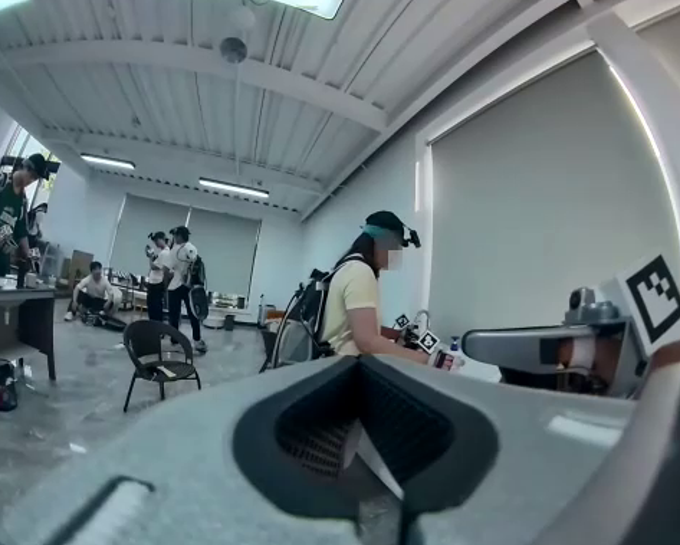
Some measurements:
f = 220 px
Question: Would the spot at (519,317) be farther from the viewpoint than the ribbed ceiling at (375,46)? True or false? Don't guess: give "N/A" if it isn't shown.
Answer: False.

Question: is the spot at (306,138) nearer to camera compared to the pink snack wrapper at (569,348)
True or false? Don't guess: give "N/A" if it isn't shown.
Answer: N/A

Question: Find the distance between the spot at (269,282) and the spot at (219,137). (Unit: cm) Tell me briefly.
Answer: ~306 cm

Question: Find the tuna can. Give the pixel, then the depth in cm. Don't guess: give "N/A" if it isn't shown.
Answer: N/A

